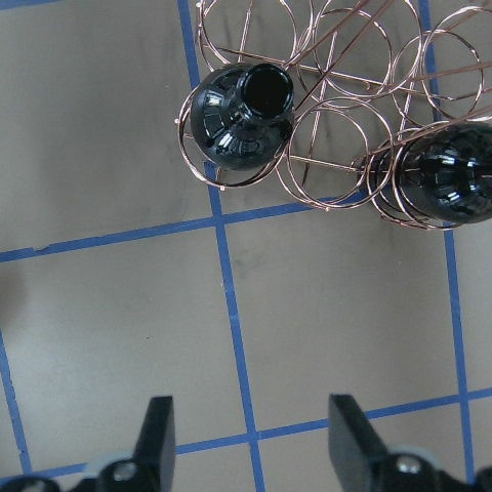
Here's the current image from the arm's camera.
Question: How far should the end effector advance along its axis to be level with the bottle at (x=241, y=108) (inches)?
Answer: about 3.3 inches

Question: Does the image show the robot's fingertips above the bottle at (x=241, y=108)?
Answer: no

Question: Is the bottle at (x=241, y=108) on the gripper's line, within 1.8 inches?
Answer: no

